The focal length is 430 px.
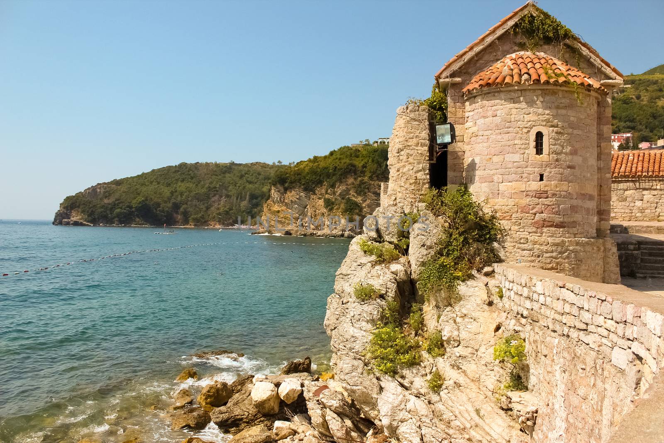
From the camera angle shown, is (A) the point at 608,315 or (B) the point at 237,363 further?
(B) the point at 237,363

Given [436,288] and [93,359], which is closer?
[436,288]

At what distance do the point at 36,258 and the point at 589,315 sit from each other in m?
61.5

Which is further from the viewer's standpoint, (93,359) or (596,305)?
(93,359)

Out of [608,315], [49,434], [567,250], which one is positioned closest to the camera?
[608,315]

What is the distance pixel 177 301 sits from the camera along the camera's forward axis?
2814 cm

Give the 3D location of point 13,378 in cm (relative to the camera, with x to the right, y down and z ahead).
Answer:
(-1147, 563, 1534)

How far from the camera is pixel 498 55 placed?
11.2 meters

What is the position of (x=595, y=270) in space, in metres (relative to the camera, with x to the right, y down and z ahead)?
(5.97, 1.12, 9.65)

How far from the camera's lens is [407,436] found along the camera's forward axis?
8.38 m

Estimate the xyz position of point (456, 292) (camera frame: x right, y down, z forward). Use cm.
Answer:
(267, 153, 912)

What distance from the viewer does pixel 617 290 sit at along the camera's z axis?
5.45 metres

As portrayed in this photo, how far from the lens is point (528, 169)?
30.6ft

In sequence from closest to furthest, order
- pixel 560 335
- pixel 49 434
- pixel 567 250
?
pixel 560 335
pixel 567 250
pixel 49 434

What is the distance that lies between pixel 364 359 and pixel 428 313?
182 cm

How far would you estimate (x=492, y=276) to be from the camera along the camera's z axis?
361 inches

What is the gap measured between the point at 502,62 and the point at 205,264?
42.7 metres

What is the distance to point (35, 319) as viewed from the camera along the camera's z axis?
76.0ft

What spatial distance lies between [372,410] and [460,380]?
2.25 metres

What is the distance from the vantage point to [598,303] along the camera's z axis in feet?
17.3

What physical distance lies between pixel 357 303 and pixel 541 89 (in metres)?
6.33

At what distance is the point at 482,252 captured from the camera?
952cm

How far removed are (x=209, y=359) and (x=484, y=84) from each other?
1425cm
